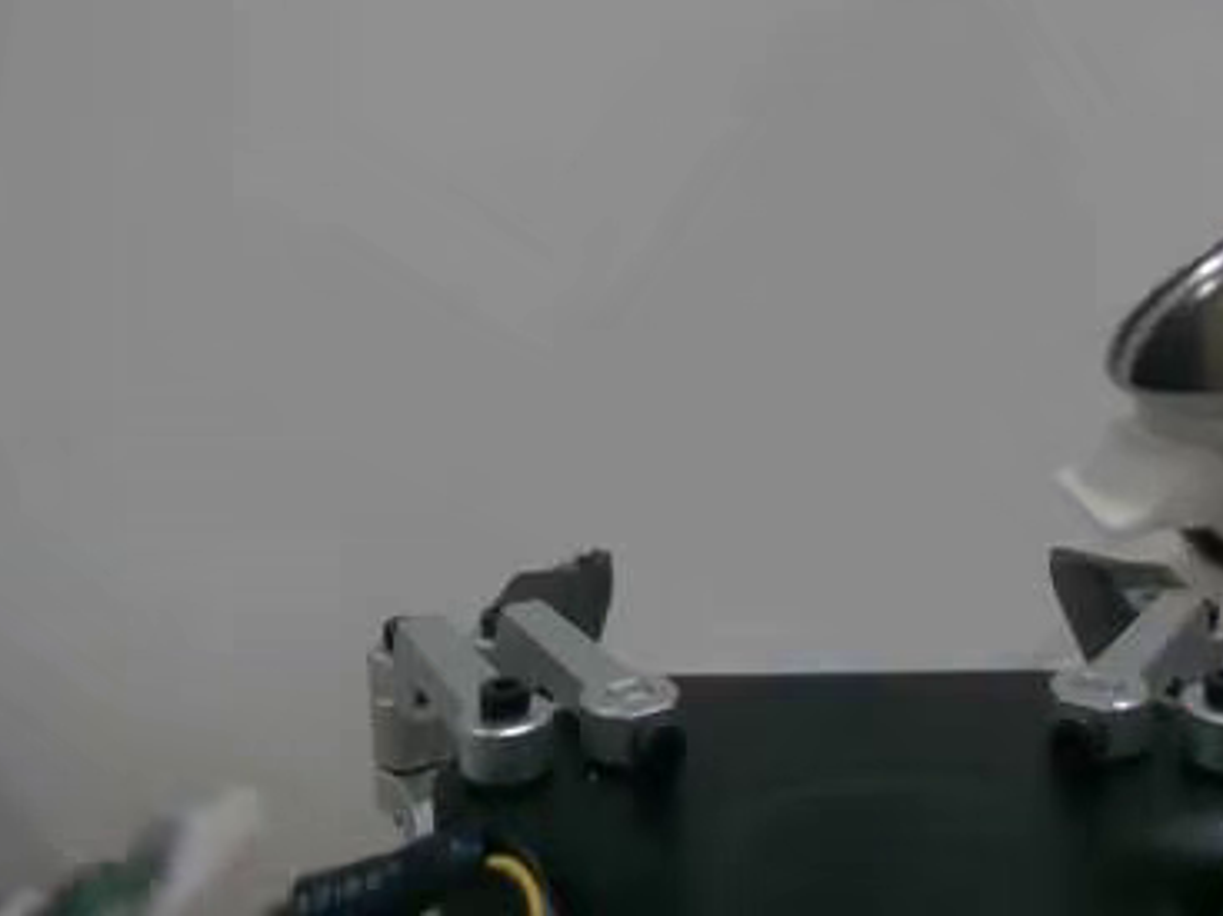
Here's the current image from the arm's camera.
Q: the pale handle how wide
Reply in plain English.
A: Roughly 4 cm.
